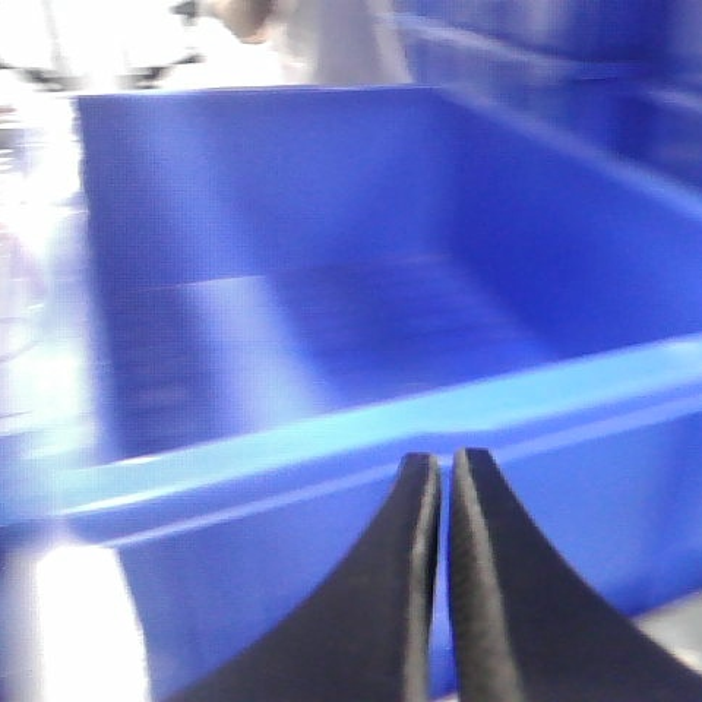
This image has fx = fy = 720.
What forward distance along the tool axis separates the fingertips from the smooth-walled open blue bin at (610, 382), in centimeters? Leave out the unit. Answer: 12.0
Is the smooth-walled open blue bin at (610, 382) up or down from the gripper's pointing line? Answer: down
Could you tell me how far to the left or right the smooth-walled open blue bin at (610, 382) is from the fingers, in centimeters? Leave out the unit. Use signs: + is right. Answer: 5.7
